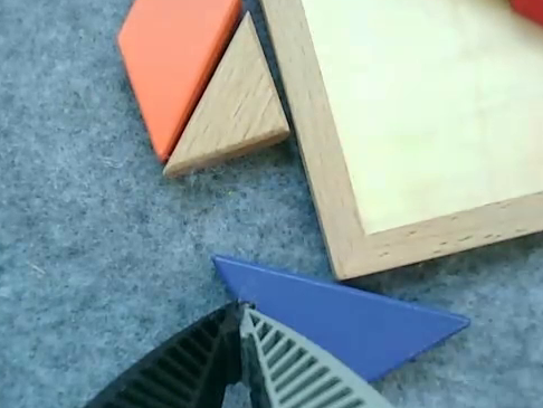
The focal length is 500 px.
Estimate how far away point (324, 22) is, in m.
0.135
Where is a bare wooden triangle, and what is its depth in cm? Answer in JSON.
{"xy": [231, 114], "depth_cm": 12.7}
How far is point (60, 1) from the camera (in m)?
0.141
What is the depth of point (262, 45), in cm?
13.6
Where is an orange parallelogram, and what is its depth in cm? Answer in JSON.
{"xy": [180, 46], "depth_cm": 12.9}
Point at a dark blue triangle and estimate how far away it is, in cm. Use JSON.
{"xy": [350, 321], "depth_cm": 12.1}
